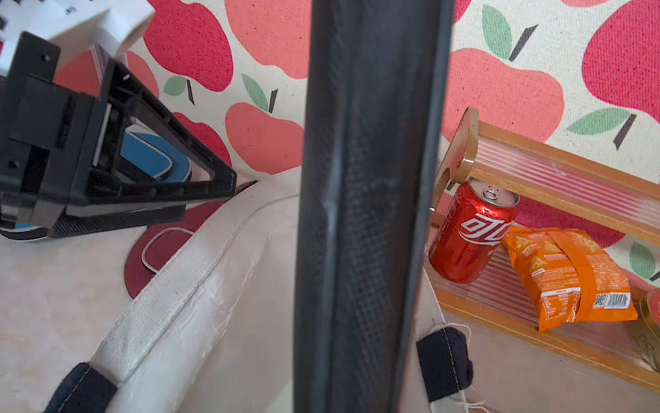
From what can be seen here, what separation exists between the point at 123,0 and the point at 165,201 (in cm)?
9.8

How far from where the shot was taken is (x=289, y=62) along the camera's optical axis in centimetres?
62.6

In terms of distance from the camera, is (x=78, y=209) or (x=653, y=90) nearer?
(x=78, y=209)

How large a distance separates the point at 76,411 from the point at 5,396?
1.026ft

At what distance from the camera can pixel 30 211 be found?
17.3cm

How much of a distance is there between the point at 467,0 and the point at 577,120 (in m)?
0.21

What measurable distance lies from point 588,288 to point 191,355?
16.56 inches

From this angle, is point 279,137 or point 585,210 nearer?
point 585,210

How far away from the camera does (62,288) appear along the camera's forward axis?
1.635 ft

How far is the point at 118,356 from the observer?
22.0 cm

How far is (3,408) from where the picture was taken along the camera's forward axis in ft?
1.26

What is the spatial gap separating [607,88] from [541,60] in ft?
0.29

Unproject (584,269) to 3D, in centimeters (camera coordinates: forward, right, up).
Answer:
(40.2, 29.8, -6.9)

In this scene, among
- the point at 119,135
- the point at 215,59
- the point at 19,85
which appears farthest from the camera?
the point at 215,59

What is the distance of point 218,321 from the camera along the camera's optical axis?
279 mm

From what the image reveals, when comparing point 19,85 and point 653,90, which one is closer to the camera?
point 19,85

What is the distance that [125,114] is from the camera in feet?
0.61

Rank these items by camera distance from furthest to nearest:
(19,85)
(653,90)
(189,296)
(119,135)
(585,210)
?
(653,90)
(585,210)
(189,296)
(119,135)
(19,85)

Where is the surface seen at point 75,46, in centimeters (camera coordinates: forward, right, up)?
(19.2, -12.7, 7.4)

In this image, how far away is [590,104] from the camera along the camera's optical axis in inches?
18.60

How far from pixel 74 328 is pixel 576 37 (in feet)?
2.36

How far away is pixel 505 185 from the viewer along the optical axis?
33.6cm

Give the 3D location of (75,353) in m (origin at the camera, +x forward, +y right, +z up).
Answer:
(0.438, -0.309, -0.168)
